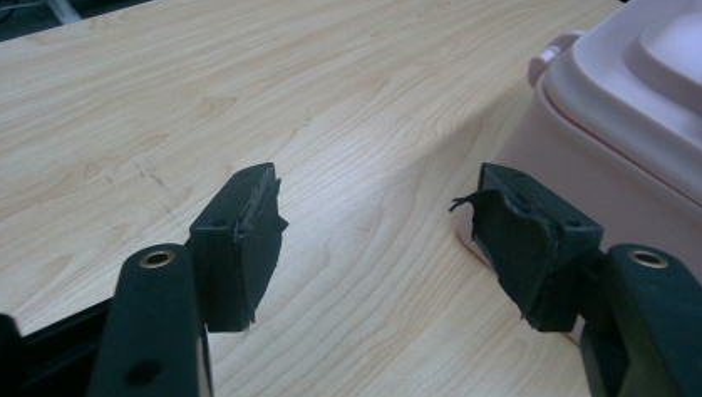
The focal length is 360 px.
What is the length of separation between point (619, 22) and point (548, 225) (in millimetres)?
155

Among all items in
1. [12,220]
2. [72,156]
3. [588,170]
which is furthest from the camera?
[72,156]

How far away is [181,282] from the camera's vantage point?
0.210ft

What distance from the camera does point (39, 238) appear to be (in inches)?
8.86

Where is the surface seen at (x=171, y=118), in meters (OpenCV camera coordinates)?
(-0.147, -0.066, 0.294)

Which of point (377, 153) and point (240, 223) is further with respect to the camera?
point (377, 153)

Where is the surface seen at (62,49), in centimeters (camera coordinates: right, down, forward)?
(-26.2, -13.6, 32.5)

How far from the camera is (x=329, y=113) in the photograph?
31.9cm

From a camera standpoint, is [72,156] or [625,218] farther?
[72,156]

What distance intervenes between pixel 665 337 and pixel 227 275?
0.248 ft

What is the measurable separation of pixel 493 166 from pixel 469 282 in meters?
0.160

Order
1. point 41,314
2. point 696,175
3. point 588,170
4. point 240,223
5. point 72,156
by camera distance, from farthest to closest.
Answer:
point 72,156
point 41,314
point 588,170
point 696,175
point 240,223

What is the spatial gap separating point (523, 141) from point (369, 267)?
0.122m

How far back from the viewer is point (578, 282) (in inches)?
3.01

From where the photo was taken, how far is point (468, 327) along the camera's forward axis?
0.227 metres

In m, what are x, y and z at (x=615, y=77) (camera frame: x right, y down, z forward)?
(0.107, -0.049, 0.146)

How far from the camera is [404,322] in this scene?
22.4cm

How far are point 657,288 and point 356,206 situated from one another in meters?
0.212

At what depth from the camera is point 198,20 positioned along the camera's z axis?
0.374 metres

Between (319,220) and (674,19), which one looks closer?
(674,19)

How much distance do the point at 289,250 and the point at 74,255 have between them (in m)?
0.132

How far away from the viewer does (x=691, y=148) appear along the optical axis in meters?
0.130

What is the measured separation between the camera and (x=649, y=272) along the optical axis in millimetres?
65
